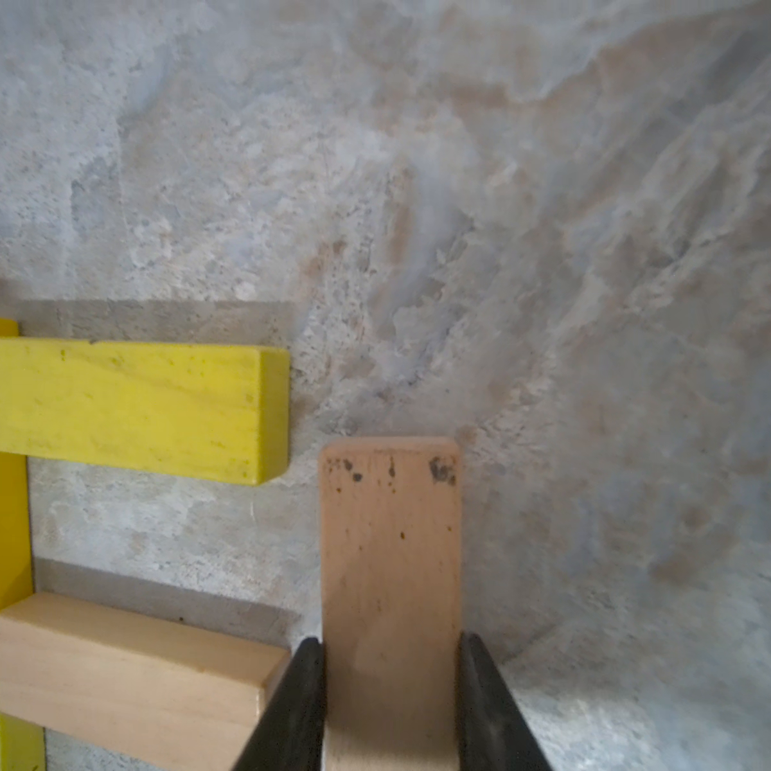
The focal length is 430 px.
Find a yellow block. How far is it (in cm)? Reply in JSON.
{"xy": [169, 408], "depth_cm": 10.3}
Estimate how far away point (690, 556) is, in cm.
8.8
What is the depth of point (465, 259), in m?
0.095
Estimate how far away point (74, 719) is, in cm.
12.3
